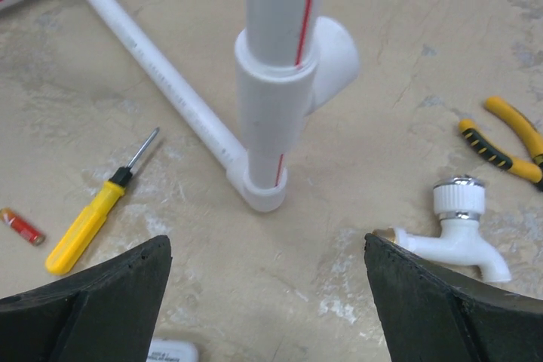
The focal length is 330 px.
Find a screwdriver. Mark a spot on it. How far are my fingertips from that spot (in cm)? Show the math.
Where the fingertips would meet: pixel (267, 243), depth ≈ 14.8 cm
Screwdriver: pixel (66, 253), depth ≈ 25.2 cm
Ahead = object depth − fingertip depth = 25.2 − 14.8 = 10.4 cm
Right of the fingertips ≈ -15.7 cm
Down from the fingertips ≈ 2.6 cm
Total distance = √(ahead² + right² + down²) = √(10.4² + (-15.7)² + 2.6²) = 19.0 cm
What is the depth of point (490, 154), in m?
0.30
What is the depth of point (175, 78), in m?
0.31
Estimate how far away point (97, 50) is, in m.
0.35
